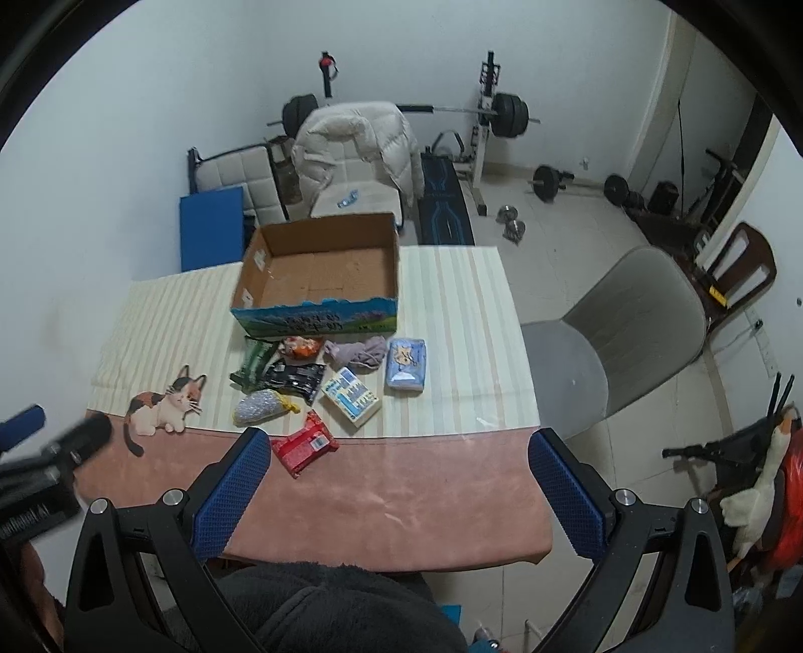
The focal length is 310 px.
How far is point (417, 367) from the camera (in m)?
0.563
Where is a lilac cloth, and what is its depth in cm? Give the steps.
Location: (366, 354)
Edges: (329, 358), (385, 351)
Span in the image = √((385 − 329)² + (358 − 351)²) = 56 px
Actual span ≈ 10.5 cm
Distance = focal length × actual span ÷ span in the image = 310 × 10.5 ÷ 56 = 58.1 cm
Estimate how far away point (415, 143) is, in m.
1.282
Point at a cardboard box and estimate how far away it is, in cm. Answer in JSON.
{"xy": [324, 275], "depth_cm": 70.5}
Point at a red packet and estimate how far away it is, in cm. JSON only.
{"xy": [313, 440], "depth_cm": 49.9}
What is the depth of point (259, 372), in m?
0.568
